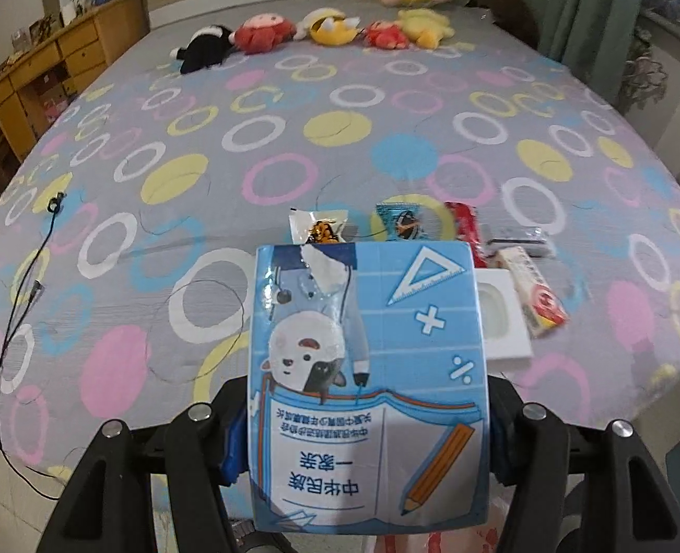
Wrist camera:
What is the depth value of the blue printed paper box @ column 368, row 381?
2.9 inches
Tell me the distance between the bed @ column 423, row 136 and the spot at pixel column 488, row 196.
6.0 inches
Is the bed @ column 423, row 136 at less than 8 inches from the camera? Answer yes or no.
No
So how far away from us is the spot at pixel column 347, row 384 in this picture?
2.9 inches
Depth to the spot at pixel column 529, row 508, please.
1.6 inches
